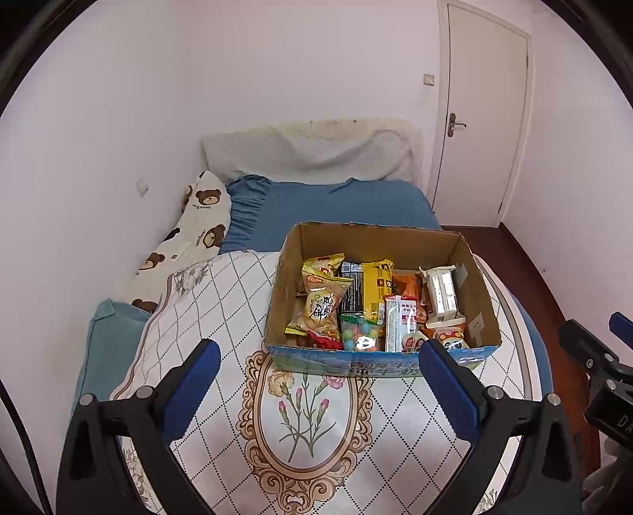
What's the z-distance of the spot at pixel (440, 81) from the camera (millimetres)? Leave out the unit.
1115
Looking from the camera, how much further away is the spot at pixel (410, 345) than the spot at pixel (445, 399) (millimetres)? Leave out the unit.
264
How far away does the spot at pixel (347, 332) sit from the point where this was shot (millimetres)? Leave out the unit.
365
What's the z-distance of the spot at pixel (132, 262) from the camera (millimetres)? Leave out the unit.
885
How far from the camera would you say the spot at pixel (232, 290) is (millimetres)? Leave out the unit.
479
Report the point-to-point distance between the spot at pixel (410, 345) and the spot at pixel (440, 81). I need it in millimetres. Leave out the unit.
1718
